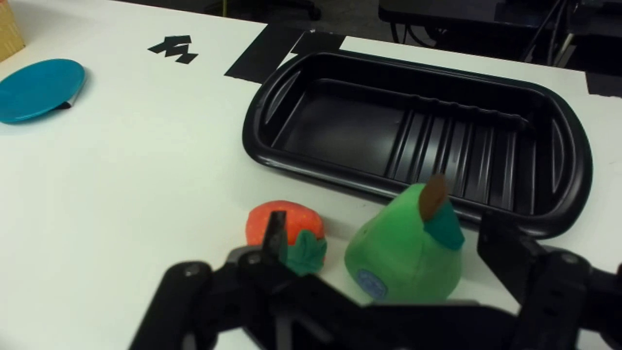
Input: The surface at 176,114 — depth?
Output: The surface at 176,114 sits about 33.9 cm away.
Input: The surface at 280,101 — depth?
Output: The surface at 280,101 sits about 30.9 cm away.
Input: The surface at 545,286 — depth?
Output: The surface at 545,286 sits about 9.3 cm away.
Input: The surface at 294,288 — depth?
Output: The surface at 294,288 sits about 9.3 cm away.
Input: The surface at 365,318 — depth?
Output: The surface at 365,318 sits about 8.1 cm away.
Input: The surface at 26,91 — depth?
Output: The surface at 26,91 sits about 36.5 cm away.
